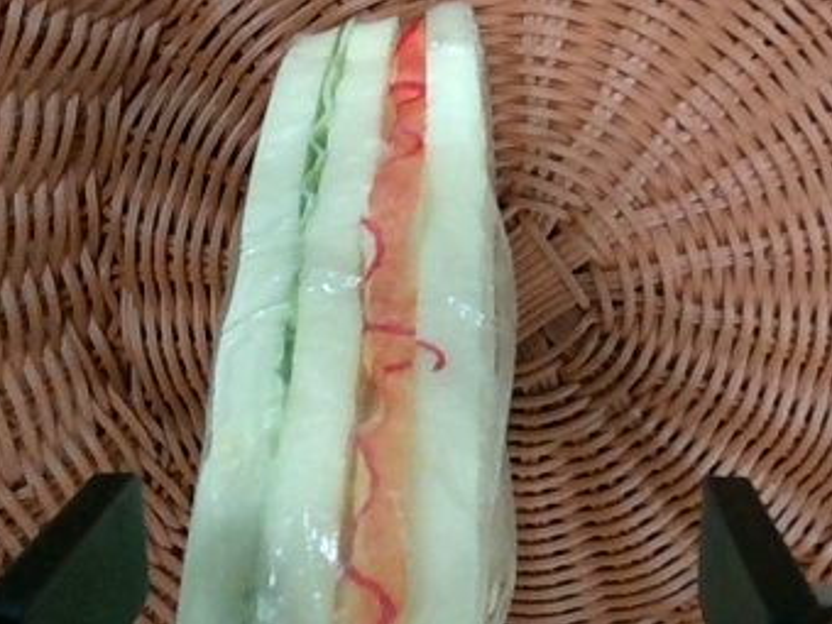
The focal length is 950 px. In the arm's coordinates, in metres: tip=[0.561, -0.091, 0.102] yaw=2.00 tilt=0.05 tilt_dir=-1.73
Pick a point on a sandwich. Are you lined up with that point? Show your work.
Sandwich: at (363, 395)
Going straight down, the gripper lands at: (430, 490)
Gap right in the image ≈ -0.012 m
Gap up in the image ≈ 0.017 m
Image right, in the arm's axes = (cos(yaw), sin(yaw)) = (cos(2.00), sin(2.00)) = (-0.416, 0.909)
Image up, in the arm's axes = (-sin(yaw), cos(yaw)) = (-0.909, -0.416)
Move = gap right × image right + gap up × image up = -0.012 × (-0.416, 0.909) + 0.017 × (-0.909, -0.416) = (-0.010, -0.018) m
New position = tip + move = (0.561, -0.091) + (-0.010, -0.018) = (0.551, -0.109) m
Distance to move = √((-0.010)² + (-0.018)²) = 0.021 m
Lined up (within 0.02 m)? 0.021 ≥ 0.02, so no
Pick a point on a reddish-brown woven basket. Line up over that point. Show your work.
Reddish-brown woven basket: at (813, 77)
Going straight down, the gripper lands at: (430, 490)
Gap right in the image ≈ 0.087 m
Gap up in the image ≈ 0.068 m
Image right, in the arm's axes = (cos(yaw), sin(yaw)) = (cos(2.00), sin(2.00)) = (-0.416, 0.909)
Image up, in the arm's axes = (-sin(yaw), cos(yaw)) = (-0.909, -0.416)
Move = gap right × image right + gap up × image up = 0.087 × (-0.416, 0.909) + 0.068 × (-0.909, -0.416) = (-0.098, 0.051) m
New position = tip + move = (0.561, -0.091) + (-0.098, 0.051) = (0.463, -0.040) m
Distance to move = √((-0.098)² + 0.051²) = 0.110 m
Lined up already (within 0.02 m)? 0.110 ≥ 0.02, so no
